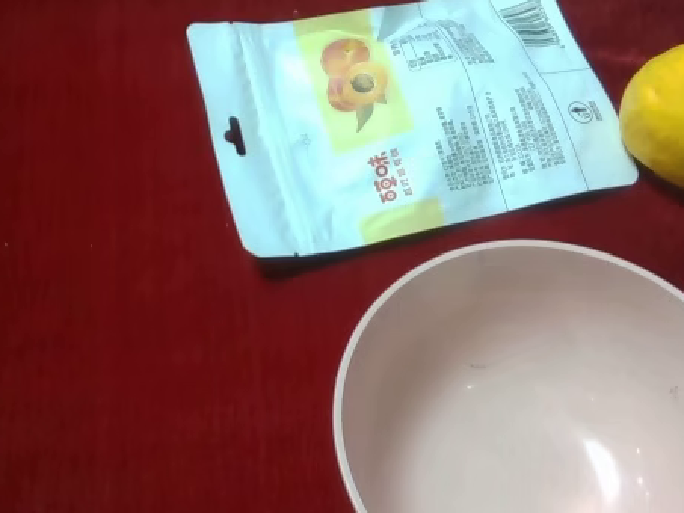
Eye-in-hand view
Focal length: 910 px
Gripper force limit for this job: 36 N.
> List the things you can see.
There is a snack pouch, a pale bowl and part of a yellow fruit on a dark red surface.
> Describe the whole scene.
A pale pouch with Chinese text and a picture of orange fruit lies on a dark red surface. A whitish-pink bowl that looks empty is partly in view at the lower right, and a yellow fruit is cut off by the right edge.
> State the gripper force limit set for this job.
The gripper force limit is 36 N.
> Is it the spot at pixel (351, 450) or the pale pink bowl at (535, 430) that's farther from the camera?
the pale pink bowl at (535, 430)
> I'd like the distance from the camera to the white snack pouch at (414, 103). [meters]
0.451 m
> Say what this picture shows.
The picture shows a pale snack pouch with fruit printed on it, lying near a light bowl and a yellow fruit on a red surface.
